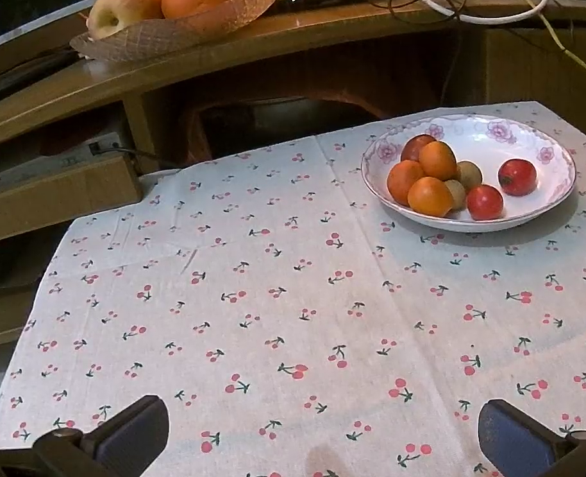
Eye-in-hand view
what depth is the wooden TV stand @ (320, 30) at
If something is missing from the image, reply "null".
about 459 mm

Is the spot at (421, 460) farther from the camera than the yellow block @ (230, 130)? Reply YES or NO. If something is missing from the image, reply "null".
null

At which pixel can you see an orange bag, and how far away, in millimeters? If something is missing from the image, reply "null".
null

Is there a white flowered bowl in view? Reply YES or NO.
YES

The spot at (510, 2) — depth?
about 474 mm

In this image, which is closer: the cherry-print cloth @ (320, 307) or the spot at (262, 393)? If something is missing from the image, reply "null".
the spot at (262, 393)

how far the spot at (579, 104) from the spot at (261, 305)
about 488 mm

